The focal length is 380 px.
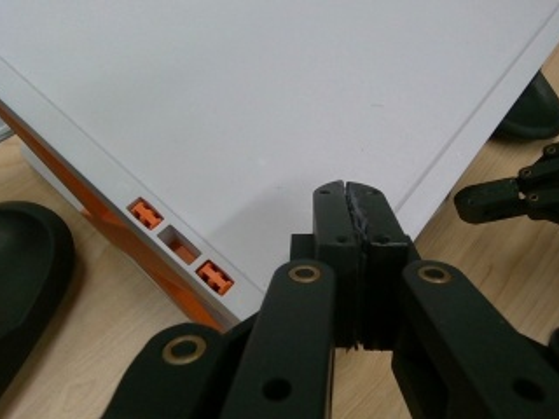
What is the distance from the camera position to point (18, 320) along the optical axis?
0.754ft

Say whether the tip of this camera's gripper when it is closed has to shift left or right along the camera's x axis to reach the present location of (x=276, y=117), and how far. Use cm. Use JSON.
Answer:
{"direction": "left", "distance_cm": 1.9}

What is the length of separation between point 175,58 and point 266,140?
0.041 meters

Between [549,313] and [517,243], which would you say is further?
[517,243]

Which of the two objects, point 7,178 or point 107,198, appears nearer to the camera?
point 107,198

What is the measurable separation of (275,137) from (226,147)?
0.015 metres

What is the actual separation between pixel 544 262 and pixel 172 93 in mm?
324

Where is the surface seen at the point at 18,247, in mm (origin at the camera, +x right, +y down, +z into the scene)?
(-165, 24, 253)

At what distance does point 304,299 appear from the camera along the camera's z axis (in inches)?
2.56

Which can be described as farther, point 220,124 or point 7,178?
point 7,178

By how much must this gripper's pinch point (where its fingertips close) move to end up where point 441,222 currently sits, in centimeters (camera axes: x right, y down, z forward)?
(11.8, 0.9, 19.9)

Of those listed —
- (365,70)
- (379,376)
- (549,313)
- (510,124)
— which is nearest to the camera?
(365,70)

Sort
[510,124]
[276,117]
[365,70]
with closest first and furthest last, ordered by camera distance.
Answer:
[276,117]
[365,70]
[510,124]

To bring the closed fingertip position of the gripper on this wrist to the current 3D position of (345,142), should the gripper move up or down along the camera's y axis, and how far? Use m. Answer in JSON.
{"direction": "up", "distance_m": 0.022}

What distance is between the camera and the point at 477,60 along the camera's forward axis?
0.148 metres

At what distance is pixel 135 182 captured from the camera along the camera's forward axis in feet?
0.316

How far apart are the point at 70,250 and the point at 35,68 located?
17.7 centimetres

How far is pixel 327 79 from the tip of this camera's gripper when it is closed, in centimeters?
4.9

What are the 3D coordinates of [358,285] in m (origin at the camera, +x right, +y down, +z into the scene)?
(0.017, 0.016, 0.079)

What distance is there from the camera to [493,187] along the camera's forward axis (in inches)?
9.34

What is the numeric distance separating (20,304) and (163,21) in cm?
19.9

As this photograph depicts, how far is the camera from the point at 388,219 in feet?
0.279

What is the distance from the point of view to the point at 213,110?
0.114 m

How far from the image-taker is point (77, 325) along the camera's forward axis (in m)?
0.254

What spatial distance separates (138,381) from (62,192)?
27.4cm

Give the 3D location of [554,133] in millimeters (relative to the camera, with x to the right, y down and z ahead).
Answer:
(262, -73, 340)

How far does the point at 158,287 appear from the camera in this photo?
0.268m
